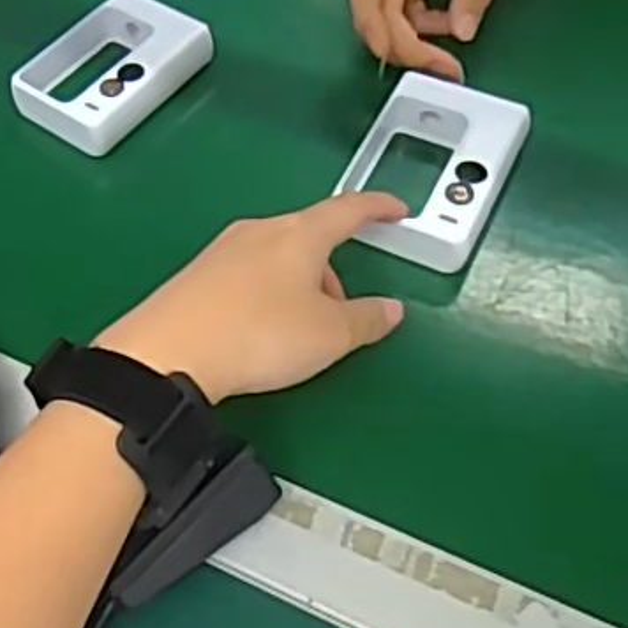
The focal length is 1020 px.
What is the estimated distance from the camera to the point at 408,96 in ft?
1.67

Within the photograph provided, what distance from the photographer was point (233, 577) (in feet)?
1.28

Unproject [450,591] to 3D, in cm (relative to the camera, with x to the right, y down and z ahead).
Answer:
(4.7, 9.7, 39.4)

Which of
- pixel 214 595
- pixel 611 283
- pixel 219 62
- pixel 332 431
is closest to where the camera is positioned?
pixel 214 595

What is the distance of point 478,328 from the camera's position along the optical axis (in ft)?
1.51

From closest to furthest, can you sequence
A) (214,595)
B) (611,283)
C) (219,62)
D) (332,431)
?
1. (214,595)
2. (332,431)
3. (611,283)
4. (219,62)

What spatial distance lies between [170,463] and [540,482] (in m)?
0.17

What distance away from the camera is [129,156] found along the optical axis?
539 millimetres

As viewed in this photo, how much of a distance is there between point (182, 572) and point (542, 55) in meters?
0.51

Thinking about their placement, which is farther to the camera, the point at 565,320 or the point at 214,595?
the point at 565,320

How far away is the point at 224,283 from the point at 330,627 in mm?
126

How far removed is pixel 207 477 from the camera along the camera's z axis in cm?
37.2

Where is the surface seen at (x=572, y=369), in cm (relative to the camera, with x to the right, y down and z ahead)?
(10.5, 2.1, 45.2)

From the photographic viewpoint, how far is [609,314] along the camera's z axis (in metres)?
0.47

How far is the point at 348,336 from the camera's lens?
0.39 meters

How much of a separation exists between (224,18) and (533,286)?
0.767 ft

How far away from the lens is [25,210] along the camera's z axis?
1.695 ft

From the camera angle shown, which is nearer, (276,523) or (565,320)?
(276,523)

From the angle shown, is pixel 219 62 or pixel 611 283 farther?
pixel 219 62

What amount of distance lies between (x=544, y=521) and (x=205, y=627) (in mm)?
138

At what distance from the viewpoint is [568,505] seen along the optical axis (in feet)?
1.41

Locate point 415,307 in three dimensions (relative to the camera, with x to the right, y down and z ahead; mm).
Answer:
(43, -4, 459)

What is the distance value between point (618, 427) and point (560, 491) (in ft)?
0.12
